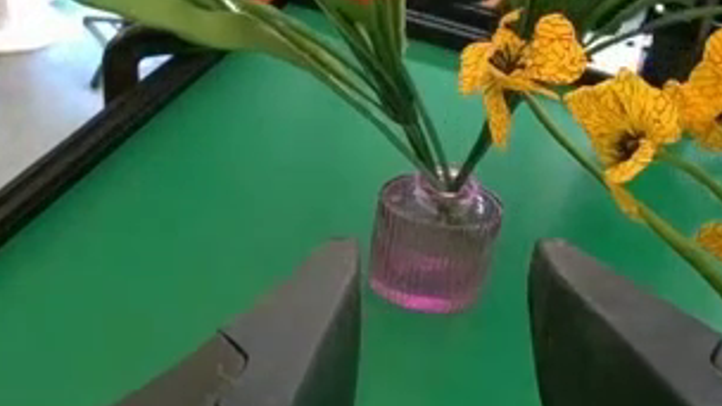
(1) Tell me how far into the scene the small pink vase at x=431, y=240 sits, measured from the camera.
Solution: That's 16.1in.
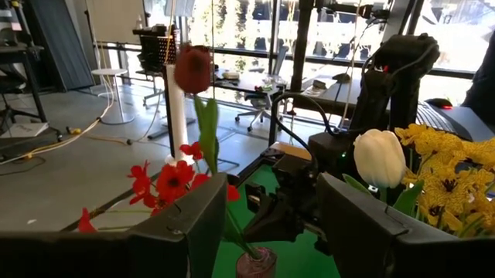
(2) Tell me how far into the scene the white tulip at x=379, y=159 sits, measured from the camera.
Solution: That's 7.4in.
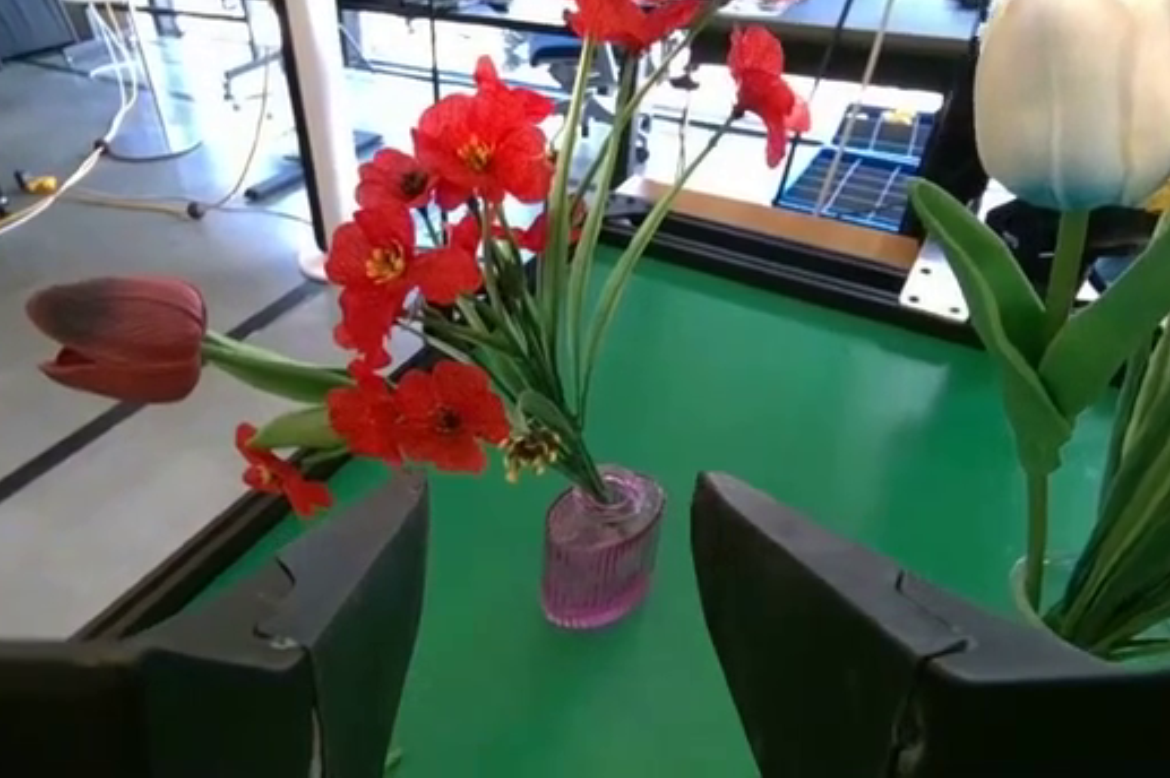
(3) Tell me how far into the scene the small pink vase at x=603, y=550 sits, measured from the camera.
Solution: That's 13.8in.
